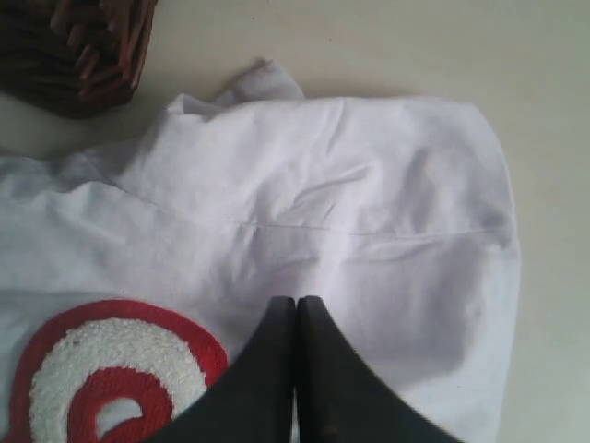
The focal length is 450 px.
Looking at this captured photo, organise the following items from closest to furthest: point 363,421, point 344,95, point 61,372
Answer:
point 363,421 → point 61,372 → point 344,95

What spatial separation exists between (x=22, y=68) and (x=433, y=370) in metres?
0.200

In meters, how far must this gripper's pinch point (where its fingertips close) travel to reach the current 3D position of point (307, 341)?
0.029

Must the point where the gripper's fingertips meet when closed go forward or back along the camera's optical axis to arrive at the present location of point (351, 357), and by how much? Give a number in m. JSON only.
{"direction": "back", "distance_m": 0.034}

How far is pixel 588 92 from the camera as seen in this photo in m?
0.245

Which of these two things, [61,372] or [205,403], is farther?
[61,372]

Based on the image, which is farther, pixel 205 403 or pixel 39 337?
pixel 39 337

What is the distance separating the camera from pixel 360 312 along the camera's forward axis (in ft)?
0.636

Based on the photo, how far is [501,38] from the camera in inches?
9.63

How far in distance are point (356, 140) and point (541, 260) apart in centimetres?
10.8

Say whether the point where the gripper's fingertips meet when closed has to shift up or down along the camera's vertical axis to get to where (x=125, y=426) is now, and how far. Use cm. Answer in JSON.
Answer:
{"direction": "down", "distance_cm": 4.9}

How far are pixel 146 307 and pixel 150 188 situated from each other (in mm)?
50

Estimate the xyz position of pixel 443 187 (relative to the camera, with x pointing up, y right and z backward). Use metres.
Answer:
(0.008, 0.073, -0.221)

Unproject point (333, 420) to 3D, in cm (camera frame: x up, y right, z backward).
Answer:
(-3.1, 0.6, -6.6)

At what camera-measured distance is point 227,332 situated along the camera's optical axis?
18.7 cm

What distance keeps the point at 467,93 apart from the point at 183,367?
18.8cm

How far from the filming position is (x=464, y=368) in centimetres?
19.4

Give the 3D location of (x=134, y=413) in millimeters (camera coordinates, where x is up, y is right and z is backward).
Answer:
(-79, -60, -172)

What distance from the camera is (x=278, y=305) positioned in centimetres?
10.9

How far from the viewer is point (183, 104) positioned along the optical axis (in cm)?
20.9

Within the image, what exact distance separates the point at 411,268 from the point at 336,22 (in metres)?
0.129

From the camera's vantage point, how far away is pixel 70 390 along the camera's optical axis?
172 mm

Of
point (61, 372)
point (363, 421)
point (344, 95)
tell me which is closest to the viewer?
point (363, 421)

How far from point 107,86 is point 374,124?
12.1 centimetres

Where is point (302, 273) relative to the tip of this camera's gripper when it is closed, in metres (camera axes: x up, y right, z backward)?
(0.003, 0.003, -0.078)

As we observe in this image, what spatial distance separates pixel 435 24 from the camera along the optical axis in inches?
9.49

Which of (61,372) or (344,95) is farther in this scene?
(344,95)
